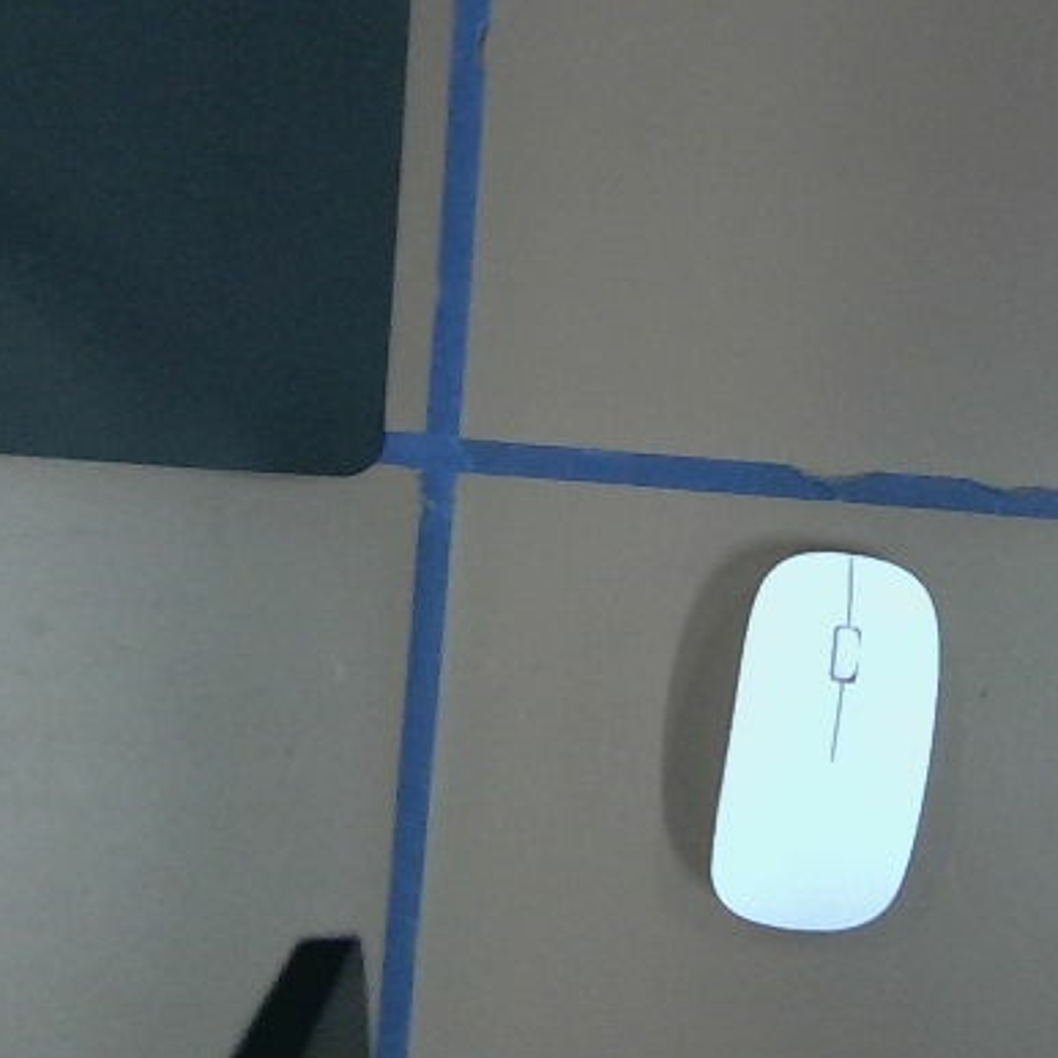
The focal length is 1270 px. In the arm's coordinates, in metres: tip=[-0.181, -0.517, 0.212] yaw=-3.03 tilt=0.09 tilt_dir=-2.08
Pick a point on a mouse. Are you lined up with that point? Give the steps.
Mouse: pixel (832, 739)
Going straight down, the gripper lands at: (655, 668)
Error right in the picture ~ 0.048 m
Error up in the picture ~ -0.017 m
Picture right, in the arm's axes = (cos(yaw), sin(yaw)) = (cos(-3.03), sin(-3.03)) = (-0.994, -0.111)
Picture up, in the arm's axes = (-sin(yaw), cos(yaw)) = (0.111, -0.994)
Move = error right * picture right + error up * picture up = 0.048 * (-0.994, -0.111) + (-0.017) * (0.111, -0.994) = (-0.050, 0.012) m
New position = tip + move = (-0.181, -0.517) + (-0.050, 0.012) = (-0.231, -0.505) m
Length of the move = sqrt((-0.050)**2 + 0.012**2) = 0.051 m
Lined up (within 0.02 m)? 0.051 >= 0.02, so no
